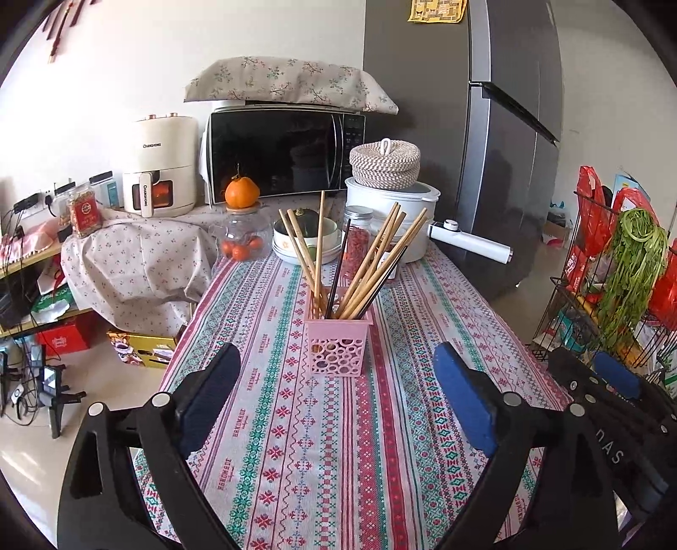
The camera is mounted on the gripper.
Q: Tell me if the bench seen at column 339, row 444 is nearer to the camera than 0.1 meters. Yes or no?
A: No.
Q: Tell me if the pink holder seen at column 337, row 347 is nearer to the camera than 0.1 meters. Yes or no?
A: No.
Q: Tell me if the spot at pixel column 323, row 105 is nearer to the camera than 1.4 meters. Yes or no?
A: Yes.
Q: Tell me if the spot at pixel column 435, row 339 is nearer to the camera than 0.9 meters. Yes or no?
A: Yes.
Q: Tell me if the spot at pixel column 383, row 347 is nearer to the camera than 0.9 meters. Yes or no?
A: Yes.
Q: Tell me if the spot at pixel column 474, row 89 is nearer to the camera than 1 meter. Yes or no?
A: Yes.
